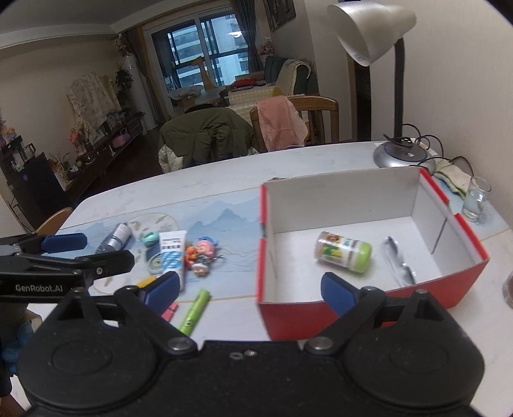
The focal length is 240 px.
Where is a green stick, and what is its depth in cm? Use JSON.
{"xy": [193, 311], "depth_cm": 32.3}
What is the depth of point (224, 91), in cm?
349.4
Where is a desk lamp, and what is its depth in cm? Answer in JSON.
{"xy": [402, 154], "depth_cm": 50.3}
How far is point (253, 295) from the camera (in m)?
0.344
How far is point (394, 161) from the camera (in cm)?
49.6
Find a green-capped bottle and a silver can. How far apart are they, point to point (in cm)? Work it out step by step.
Green-capped bottle: at (345, 252), depth ~ 31.7 cm
Silver can: at (113, 241), depth ~ 46.3 cm
Offset across the image ~ 43.5 cm
Depth offset = 46.3 - 31.7 = 14.6 cm
Straight-line distance = sqrt(offset across the image**2 + depth offset**2) = sqrt(43.5**2 + 14.6**2) = 45.9 cm
